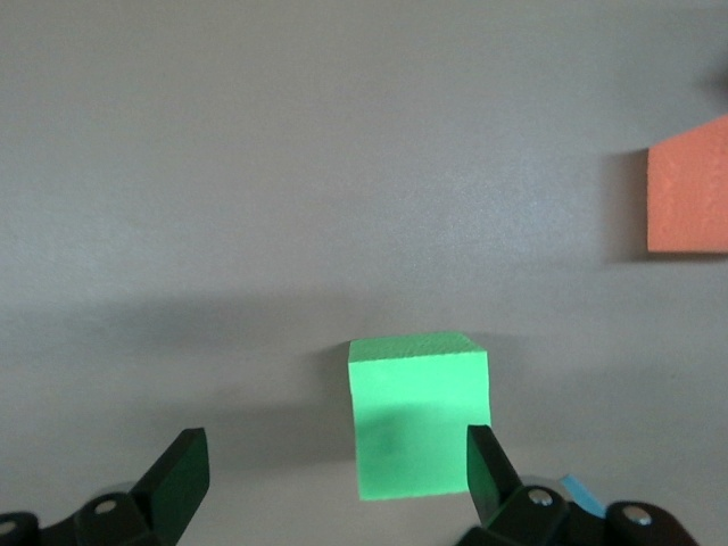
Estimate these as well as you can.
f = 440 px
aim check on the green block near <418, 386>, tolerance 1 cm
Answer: no
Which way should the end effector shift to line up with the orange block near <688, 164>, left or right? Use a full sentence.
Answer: Aligning the TCP with the orange block near <688, 164> requires a shift to the right.
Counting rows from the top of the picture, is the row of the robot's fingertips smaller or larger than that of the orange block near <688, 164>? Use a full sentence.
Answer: The row number is larger for the robot's fingertips.
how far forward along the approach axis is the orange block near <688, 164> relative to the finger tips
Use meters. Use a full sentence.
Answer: Along the tool axis, the orange block near <688, 164> sits beyond the tool tip by 0.065 m.
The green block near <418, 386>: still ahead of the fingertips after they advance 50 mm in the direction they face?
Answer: no
